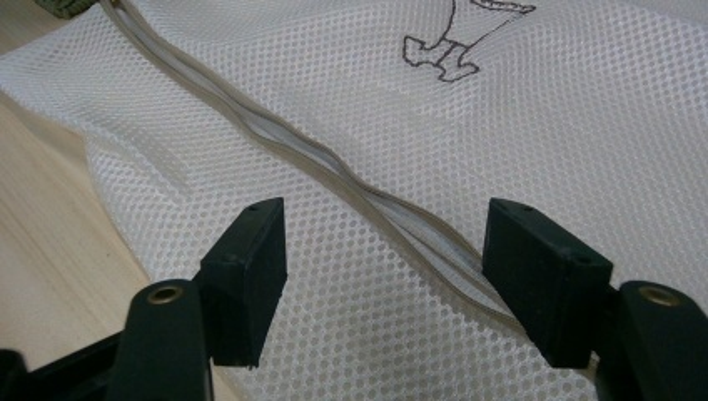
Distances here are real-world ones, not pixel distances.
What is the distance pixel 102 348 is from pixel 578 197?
0.530 feet

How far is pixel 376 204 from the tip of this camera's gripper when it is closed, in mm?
36

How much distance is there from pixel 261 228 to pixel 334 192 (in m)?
0.07

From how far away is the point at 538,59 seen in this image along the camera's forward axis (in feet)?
0.60

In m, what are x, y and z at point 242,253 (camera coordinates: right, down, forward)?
(-0.021, 0.010, 0.070)

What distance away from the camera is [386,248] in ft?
0.46

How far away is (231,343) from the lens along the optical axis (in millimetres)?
70

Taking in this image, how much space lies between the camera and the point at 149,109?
181mm

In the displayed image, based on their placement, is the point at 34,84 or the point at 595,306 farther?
the point at 34,84

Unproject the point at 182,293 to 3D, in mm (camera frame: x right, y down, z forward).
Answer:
(-30, 17, 64)

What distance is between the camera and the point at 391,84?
18.5cm

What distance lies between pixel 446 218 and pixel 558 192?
0.159 ft

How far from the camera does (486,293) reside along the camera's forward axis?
0.415 feet

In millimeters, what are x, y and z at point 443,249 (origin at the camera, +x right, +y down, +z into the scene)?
(34, 19, 136)

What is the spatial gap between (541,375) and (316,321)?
7.5 centimetres

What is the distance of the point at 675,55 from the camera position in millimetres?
174

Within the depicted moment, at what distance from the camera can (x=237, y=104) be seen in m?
0.18

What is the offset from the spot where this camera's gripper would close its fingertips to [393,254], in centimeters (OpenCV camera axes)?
(0.6, 1.4, 2.5)

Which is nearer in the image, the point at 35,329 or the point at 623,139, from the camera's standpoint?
the point at 35,329

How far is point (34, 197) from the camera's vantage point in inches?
6.52

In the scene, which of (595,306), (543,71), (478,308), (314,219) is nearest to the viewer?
(595,306)

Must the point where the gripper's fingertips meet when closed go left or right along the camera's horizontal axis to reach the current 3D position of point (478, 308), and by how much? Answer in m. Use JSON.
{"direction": "right", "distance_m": 0.035}

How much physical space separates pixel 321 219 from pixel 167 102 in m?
0.11

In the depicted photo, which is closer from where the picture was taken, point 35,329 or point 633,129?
point 35,329

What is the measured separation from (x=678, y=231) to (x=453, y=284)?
0.295 ft

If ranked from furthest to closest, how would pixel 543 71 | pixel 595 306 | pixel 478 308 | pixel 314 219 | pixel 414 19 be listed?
pixel 414 19
pixel 543 71
pixel 314 219
pixel 478 308
pixel 595 306

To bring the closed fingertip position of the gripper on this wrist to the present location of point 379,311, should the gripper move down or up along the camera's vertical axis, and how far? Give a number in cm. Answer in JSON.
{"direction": "down", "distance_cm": 3.3}
